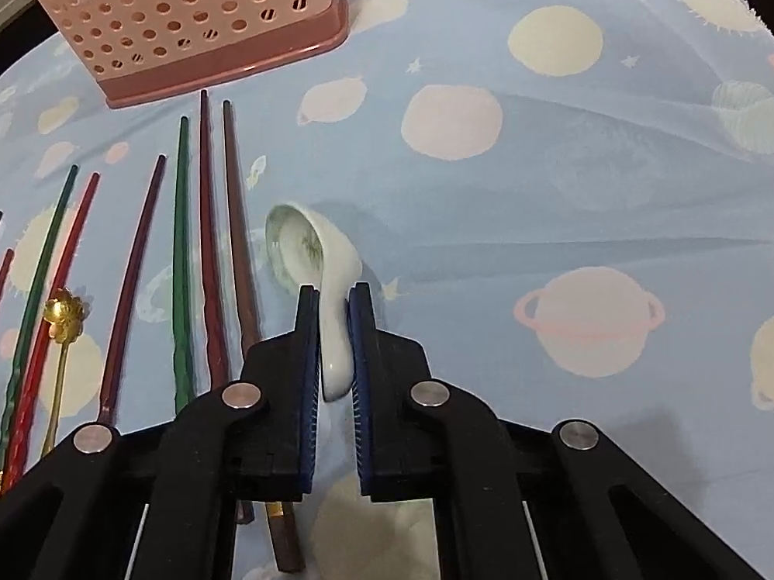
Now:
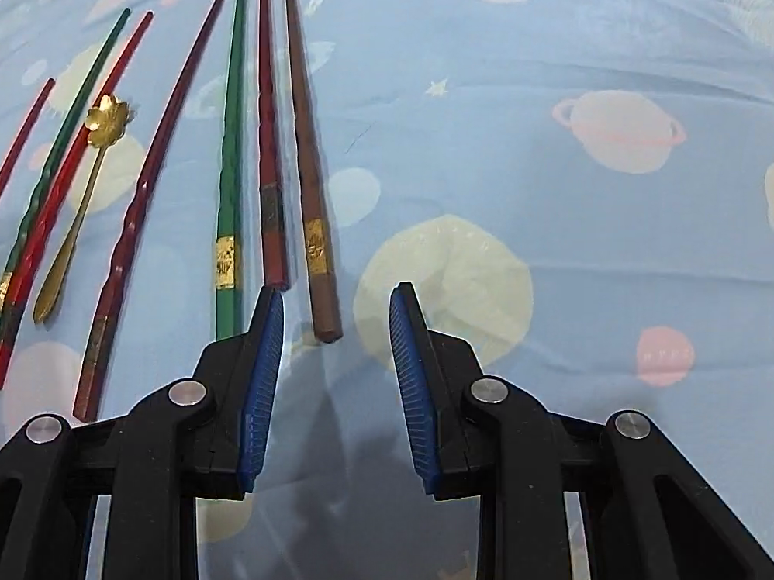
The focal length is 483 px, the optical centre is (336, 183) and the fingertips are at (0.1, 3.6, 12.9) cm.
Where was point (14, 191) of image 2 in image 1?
out of view
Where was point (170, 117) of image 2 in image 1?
[123, 316]
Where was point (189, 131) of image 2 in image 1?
[142, 337]
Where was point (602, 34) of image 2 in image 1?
[573, 185]
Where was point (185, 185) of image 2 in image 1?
[145, 403]
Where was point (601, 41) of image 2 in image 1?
[573, 196]
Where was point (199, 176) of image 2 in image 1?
[157, 394]
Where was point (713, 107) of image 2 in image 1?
[698, 265]
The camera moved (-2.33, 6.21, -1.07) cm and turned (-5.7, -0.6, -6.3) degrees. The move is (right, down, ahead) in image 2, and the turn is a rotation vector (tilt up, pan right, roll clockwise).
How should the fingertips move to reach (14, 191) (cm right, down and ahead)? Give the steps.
In image 1: out of view, so can't triangulate
Depth by eye: about 22.1 cm
Right of the camera: about -17.6 cm
Down from the camera: about 0.4 cm
From the fingertips = (right, down, depth) - fingertips = (-17.6, 0.4, 22.1) - (0.1, 3.6, 12.9) = (-17.7, -3.2, 9.2) cm
Between the fingers? no
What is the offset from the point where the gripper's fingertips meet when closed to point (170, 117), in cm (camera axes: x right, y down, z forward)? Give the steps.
In image 1: (123, 316)
Lens distortion: too large to triangulate
Depth by eye: about 21.5 cm
Right of the camera: about -7.8 cm
Down from the camera: about -3.1 cm
From the fingertips = (right, down, depth) - fingertips = (-7.8, -3.1, 21.5) - (0.1, 3.6, 12.9) = (-7.9, -6.7, 8.6) cm
Between the fingers? no
